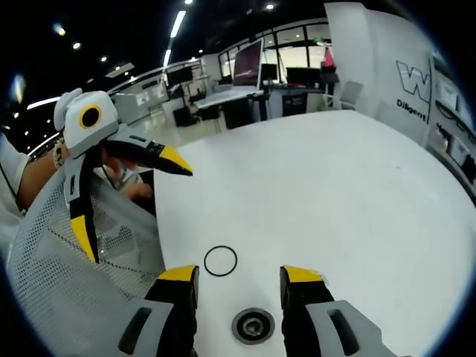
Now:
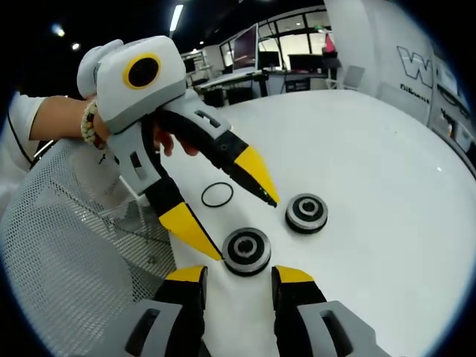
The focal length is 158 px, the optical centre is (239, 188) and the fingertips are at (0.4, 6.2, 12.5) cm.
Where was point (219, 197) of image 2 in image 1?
[223, 265]
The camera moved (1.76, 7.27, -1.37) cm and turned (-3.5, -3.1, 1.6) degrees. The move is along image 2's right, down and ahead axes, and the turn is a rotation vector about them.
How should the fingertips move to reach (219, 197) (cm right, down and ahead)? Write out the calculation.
Same point in image 1: (223, 265)
Lens distortion: too large to triangulate
Depth ≈ 20.0 cm
Right of the camera = (x − centre x) × depth ÷ focal length = (219 − 239) × 20.0 ÷ 158 = -2.5 cm
Down from the camera = (y − centre y) × depth ÷ focal length = (197 − 188) × 20.0 ÷ 158 = 1.1 cm
From the fingertips = (right, down, depth) − fingertips = (-2.5, 1.1, 20.0) − (0.4, 6.2, 12.5) = (-2.9, -5.1, 7.5) cm
Would closing now pinch that exact spot? no
